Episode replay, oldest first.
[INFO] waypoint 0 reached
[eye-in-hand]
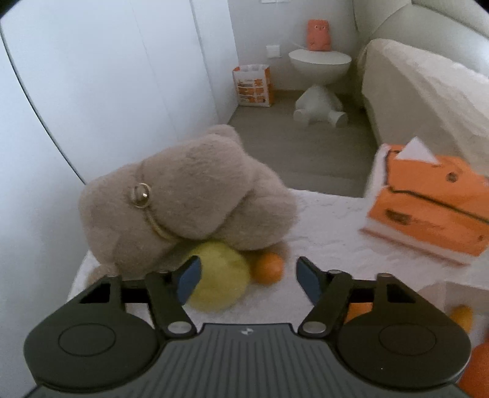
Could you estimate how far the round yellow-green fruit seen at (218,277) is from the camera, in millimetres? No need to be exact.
169 millimeters
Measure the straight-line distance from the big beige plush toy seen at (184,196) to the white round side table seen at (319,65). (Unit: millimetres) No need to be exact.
1106 millimeters
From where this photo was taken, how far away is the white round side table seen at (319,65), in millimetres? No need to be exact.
927 millimeters
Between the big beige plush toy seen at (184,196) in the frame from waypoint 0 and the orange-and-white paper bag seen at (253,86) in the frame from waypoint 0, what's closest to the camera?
the big beige plush toy
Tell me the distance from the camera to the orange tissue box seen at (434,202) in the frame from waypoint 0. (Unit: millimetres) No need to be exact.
159 millimeters
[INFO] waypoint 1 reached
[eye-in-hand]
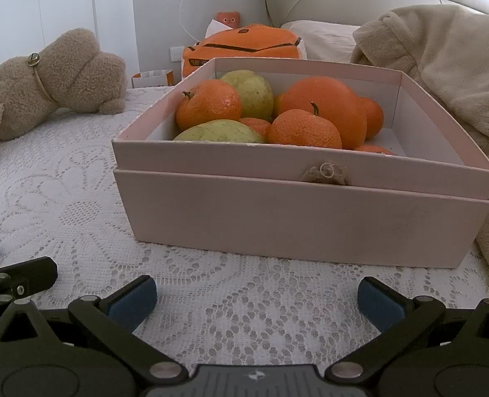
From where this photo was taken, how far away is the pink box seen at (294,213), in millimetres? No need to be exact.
144 millimeters
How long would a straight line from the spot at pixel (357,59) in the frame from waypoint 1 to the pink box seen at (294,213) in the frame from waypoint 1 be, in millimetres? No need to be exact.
316 millimeters
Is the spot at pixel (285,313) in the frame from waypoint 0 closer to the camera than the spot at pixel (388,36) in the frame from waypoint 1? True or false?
true
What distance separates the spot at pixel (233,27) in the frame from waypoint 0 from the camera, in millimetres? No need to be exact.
1099 millimeters
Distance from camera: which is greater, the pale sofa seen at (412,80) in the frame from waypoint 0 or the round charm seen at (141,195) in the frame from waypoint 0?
the pale sofa
